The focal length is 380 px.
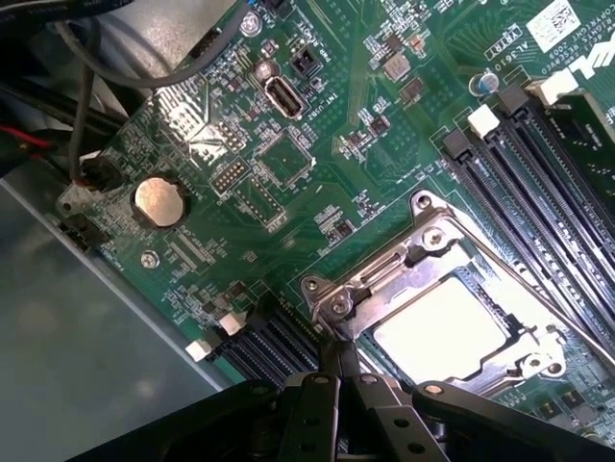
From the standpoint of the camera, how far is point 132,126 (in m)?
0.15

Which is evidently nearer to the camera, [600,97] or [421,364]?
[600,97]

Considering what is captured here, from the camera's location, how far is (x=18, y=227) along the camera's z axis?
153 mm

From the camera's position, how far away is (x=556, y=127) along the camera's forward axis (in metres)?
0.12

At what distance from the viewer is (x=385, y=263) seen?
5.79 inches

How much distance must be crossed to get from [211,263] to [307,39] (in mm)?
94

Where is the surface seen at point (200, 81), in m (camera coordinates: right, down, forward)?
(-0.039, -0.056, 0.138)

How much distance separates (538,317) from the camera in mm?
153

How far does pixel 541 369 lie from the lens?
15.7 cm

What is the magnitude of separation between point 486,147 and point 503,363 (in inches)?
3.53

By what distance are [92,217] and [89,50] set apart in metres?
0.07

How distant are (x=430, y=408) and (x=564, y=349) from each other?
0.325 ft

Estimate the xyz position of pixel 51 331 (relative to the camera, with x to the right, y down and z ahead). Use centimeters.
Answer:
(-11.6, 4.4, 17.0)

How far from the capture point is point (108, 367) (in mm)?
174

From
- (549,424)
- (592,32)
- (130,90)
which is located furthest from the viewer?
(130,90)

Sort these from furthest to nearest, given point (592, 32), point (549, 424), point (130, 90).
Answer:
point (130, 90) → point (592, 32) → point (549, 424)

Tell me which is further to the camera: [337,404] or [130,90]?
[130,90]

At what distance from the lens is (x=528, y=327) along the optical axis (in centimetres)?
15.3

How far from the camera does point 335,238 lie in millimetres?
152

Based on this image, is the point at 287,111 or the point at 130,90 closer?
the point at 287,111

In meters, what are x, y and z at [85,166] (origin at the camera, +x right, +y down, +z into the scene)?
(-0.080, -0.025, 0.136)

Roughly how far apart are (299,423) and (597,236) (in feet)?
0.42

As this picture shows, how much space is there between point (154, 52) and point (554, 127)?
150 millimetres
